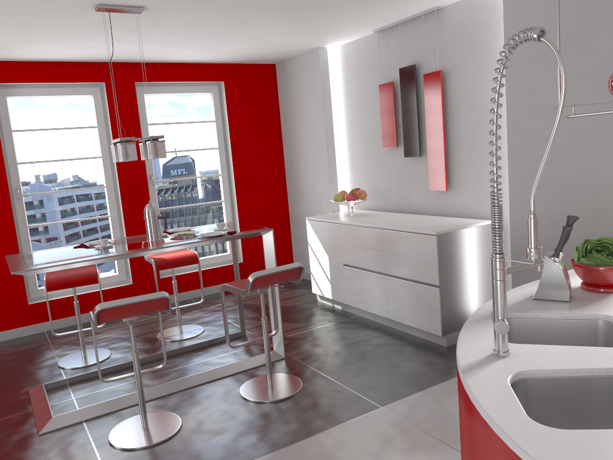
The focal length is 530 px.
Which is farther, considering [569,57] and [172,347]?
[172,347]

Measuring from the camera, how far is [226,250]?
20.8 ft

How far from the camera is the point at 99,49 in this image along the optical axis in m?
4.77

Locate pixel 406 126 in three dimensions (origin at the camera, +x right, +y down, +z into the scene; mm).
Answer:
(909, -942, 4813)

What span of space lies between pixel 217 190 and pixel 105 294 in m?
1.70

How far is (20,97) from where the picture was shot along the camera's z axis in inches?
201

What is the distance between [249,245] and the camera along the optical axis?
20.9ft

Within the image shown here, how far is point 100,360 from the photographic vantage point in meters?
4.30

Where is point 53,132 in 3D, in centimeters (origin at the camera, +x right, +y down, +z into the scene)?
(-252, -97, 528)

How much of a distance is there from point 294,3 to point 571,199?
2.34 metres

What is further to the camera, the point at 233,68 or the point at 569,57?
the point at 233,68

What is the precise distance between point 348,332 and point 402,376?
0.98 m

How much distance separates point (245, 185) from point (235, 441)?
3.78 meters

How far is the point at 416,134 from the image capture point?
15.5 feet

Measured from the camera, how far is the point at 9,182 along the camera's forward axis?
512cm

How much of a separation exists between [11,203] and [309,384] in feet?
11.6

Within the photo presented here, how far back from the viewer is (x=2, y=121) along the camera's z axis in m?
5.03

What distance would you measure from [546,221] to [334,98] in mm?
2916

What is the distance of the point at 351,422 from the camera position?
301 centimetres

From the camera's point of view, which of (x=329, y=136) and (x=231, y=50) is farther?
(x=329, y=136)

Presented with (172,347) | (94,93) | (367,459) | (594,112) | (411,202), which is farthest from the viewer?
(94,93)

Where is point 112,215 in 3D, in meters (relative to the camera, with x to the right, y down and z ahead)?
(-2.06, -0.15, 5.62)

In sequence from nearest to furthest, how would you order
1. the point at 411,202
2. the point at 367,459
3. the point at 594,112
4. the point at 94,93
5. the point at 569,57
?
the point at 594,112 → the point at 367,459 → the point at 569,57 → the point at 411,202 → the point at 94,93
